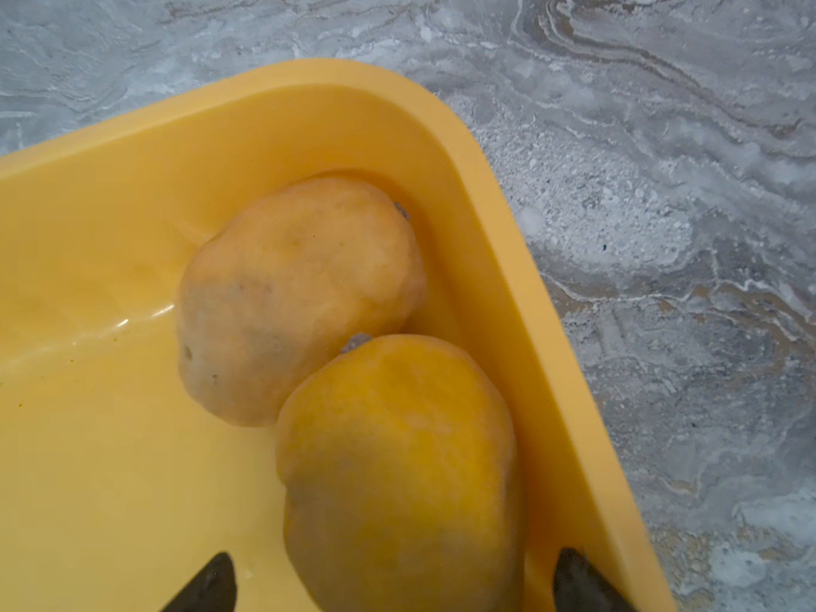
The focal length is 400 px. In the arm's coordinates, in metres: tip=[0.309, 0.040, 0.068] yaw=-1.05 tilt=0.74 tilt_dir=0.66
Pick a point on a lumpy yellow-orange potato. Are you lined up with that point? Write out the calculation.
Lumpy yellow-orange potato: at (393, 463)
Where the gripper would land if lowered vertically: (400, 575)
Offset right in the picture ~ 0.000 m
Offset up in the picture ~ 0.023 m
Picture right, in the arm's axes = (cos(yaw), sin(yaw)) = (cos(-1.05), sin(-1.05)) = (0.498, -0.867)
Picture up, in the arm's axes = (-sin(yaw), cos(yaw)) = (0.867, 0.498)
Move = offset right * picture right + offset up * picture up = 0.000 * (0.498, -0.867) + 0.023 * (0.867, 0.498) = (0.020, 0.011) m
Goal = tip + move = (0.309, 0.040) + (0.020, 0.011) = (0.329, 0.051) m
Length of the move = sqrt(0.020**2 + 0.011**2) = 0.023 m
Lined up (within 0.02 m)? 0.023 >= 0.02, so no
